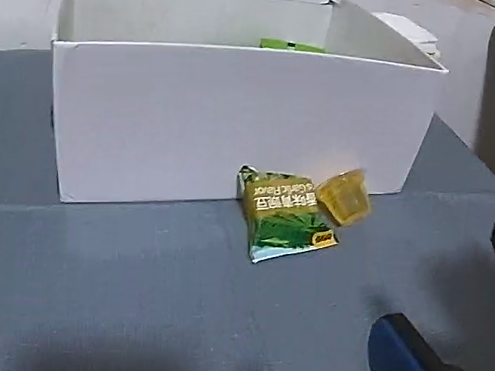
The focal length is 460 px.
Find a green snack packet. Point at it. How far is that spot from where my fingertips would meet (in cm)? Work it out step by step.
Where the fingertips would meet: pixel (183, 304), depth ≈ 13.1 cm
Green snack packet: pixel (285, 222), depth ≈ 30.3 cm
Forward = object depth - fingertip depth = 30.3 - 13.1 = 17.2 cm
Right of the fingertips ≈ 6.9 cm
Down from the fingertips ≈ -1.0 cm
Total distance = √(forward² + right² + down²) = √(17.2² + 6.9² + (-1.0)²) = 18.6 cm
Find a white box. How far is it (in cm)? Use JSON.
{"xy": [170, 95], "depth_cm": 27.5}
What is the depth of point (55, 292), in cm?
25.5
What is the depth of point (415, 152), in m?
0.343
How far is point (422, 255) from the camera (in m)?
0.313
